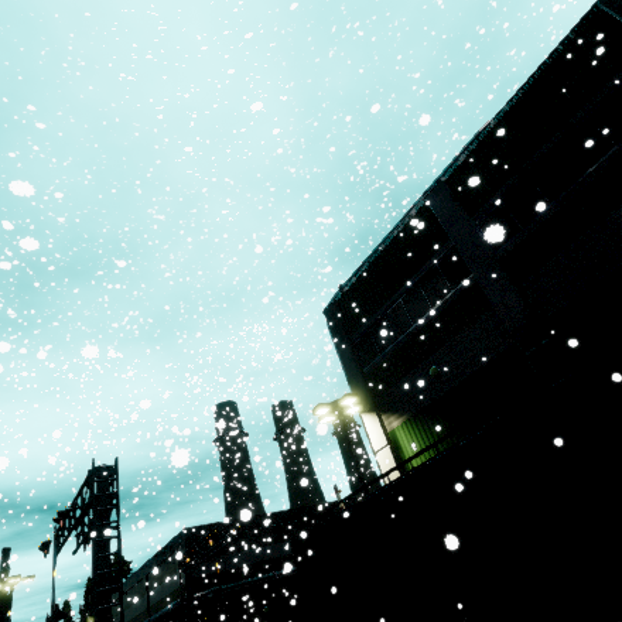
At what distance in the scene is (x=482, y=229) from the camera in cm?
1654

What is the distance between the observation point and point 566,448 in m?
8.63

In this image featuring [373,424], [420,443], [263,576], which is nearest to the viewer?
[420,443]

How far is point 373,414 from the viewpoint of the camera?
19870mm

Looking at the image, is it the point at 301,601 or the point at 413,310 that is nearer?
the point at 413,310

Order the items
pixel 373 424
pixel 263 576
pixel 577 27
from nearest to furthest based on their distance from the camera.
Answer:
1. pixel 577 27
2. pixel 373 424
3. pixel 263 576

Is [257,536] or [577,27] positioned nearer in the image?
[577,27]

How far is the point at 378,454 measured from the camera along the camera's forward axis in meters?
19.5

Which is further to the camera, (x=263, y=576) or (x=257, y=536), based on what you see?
(x=257, y=536)

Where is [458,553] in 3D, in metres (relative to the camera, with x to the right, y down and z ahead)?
(3.26, 5.35, 10.32)

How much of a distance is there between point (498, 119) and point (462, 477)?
495 inches

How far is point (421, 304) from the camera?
1860 centimetres

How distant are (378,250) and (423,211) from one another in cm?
279

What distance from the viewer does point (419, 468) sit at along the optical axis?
11.2 m

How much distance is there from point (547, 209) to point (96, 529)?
18.2 metres

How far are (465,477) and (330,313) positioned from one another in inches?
531

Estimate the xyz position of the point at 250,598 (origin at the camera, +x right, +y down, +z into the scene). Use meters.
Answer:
(-4.69, 22.17, 36.01)

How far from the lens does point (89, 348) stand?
452 centimetres

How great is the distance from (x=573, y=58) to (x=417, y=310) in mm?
10046

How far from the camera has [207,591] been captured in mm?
33468

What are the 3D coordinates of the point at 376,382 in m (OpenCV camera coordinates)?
(2.88, 3.13, 20.20)

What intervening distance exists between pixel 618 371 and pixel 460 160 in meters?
10.3

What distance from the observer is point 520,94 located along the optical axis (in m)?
15.5
